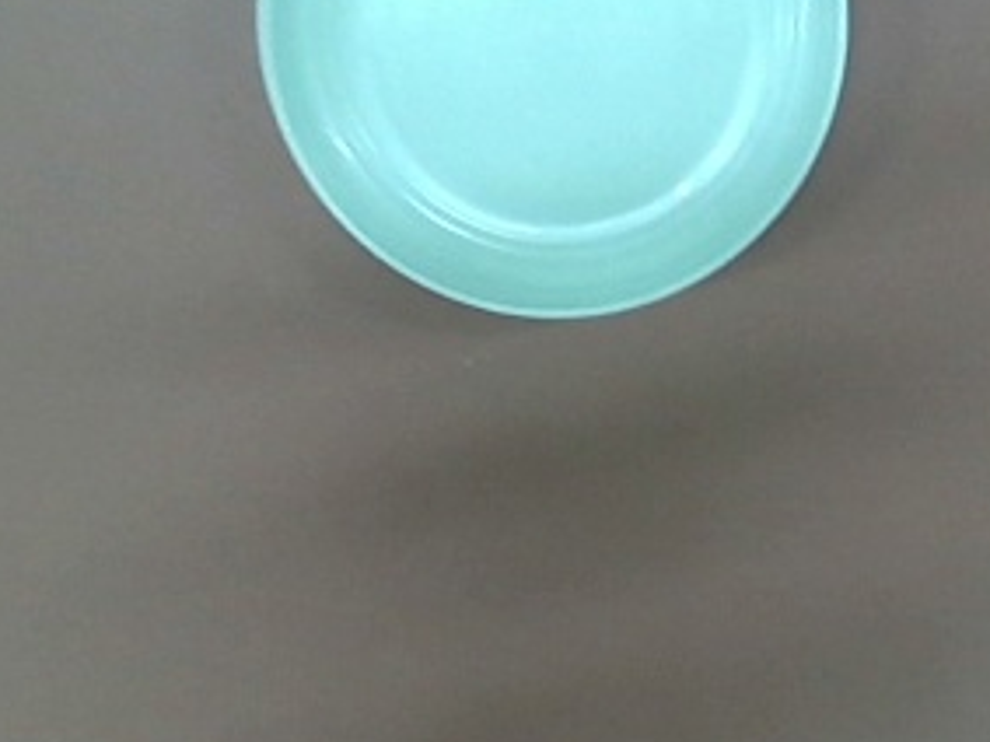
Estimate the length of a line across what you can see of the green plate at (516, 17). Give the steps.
Real size ≈ 19.6 cm
Edges: (260, 17), (844, 17)
Apparent size = 844 - 260 = 584 px
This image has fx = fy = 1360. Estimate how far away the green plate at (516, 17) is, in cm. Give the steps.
Distance = focal length × real size / apparent size = 1360 × 19.6 / 584 = 45.6 cm
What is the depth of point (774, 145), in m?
0.476
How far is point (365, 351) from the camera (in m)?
0.510
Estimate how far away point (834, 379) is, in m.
0.520
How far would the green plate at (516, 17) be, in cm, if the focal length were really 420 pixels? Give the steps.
Distance = focal length × real size / apparent size = 420 × 19.6 / 584 = 14.1 cm
